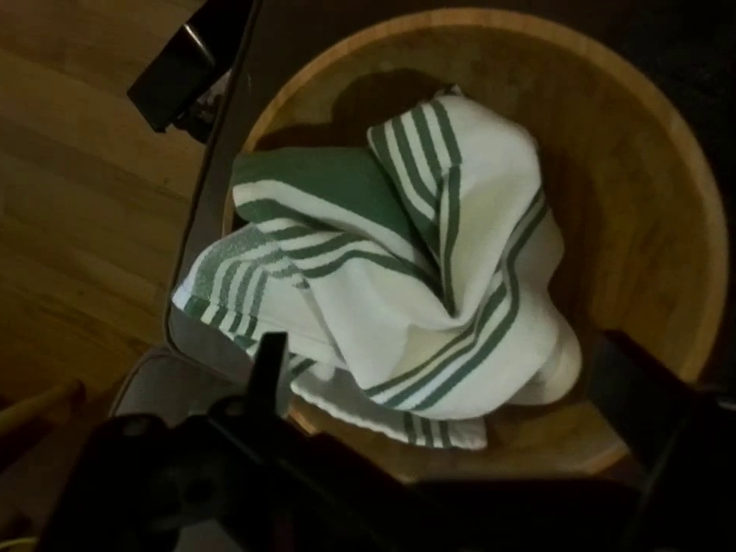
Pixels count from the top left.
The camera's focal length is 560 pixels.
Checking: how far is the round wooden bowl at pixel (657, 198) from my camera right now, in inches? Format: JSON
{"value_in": 12.1}

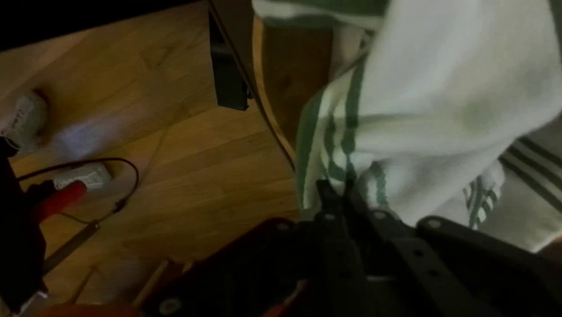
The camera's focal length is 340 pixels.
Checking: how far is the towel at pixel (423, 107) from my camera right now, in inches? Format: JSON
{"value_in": 6.2}

